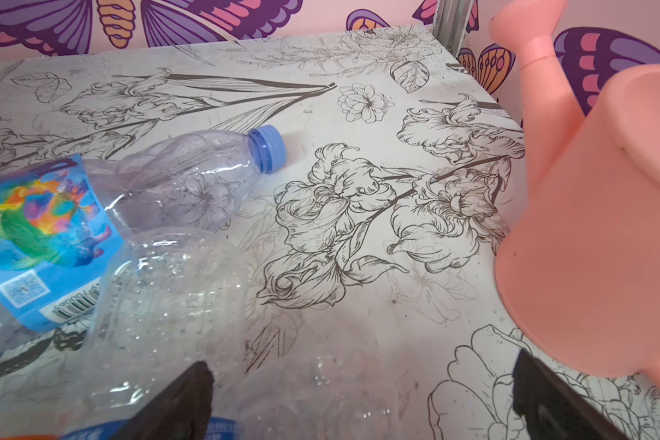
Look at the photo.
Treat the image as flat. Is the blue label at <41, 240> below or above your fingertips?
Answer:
Above
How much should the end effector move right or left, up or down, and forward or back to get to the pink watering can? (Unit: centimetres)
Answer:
right: 10.1, up: 2.8, forward: 2.8
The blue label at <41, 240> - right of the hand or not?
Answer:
No
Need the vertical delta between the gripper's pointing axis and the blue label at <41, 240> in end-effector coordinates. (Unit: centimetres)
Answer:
up: 1.1
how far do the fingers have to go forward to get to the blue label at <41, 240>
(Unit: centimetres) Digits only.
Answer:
5.4
